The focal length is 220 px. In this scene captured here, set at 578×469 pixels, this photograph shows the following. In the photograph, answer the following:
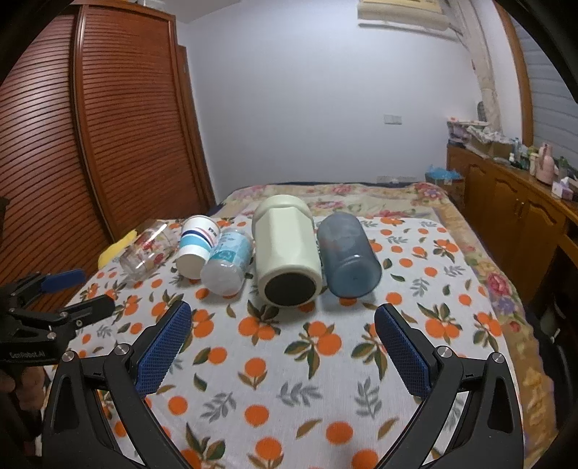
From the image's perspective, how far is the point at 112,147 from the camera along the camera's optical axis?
0.684 meters

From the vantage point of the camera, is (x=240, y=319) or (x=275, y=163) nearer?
(x=240, y=319)

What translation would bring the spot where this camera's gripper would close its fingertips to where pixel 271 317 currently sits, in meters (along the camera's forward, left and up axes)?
(0.111, 0.015, -0.052)

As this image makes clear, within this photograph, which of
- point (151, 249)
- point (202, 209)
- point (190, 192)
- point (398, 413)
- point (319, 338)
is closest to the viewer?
point (398, 413)

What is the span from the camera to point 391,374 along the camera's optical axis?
6.15 inches

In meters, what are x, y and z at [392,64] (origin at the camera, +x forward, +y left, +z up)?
(1.390, -1.014, 1.616)

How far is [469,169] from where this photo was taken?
50.60 inches

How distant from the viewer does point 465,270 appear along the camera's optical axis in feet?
0.784

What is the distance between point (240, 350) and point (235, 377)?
0.107 ft

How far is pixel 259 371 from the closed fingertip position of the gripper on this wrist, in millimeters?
105

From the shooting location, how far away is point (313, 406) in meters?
0.145

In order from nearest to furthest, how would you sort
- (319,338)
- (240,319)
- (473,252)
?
(319,338), (240,319), (473,252)

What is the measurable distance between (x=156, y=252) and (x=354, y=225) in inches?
12.46

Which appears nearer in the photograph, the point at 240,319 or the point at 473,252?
the point at 240,319

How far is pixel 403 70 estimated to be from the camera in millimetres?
1390

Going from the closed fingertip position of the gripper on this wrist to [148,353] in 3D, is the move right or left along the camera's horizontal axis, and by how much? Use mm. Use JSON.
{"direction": "left", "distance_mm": 52}

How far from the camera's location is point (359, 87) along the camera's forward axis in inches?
63.45

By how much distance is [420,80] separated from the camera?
138.8 centimetres

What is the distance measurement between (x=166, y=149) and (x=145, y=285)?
3.330 feet

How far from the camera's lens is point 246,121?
6.664 feet

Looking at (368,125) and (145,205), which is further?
(368,125)

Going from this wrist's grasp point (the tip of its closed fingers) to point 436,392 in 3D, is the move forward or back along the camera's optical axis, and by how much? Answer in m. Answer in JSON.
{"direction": "back", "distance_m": 0.086}

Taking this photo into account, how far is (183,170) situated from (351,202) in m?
0.991

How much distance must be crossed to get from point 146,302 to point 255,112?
7.121ft

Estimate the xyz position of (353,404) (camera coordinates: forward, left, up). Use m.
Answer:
(0.141, -0.058, -0.137)

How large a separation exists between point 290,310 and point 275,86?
2187 millimetres

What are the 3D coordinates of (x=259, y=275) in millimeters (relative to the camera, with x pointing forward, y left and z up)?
(222, 24, -37)
